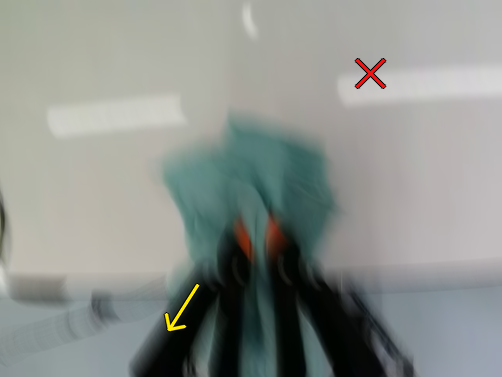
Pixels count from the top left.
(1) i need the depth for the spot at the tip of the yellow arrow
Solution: 92 millimeters
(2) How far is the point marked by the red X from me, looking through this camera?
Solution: 193 millimeters
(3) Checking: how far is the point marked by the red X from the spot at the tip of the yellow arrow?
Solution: 271 millimeters
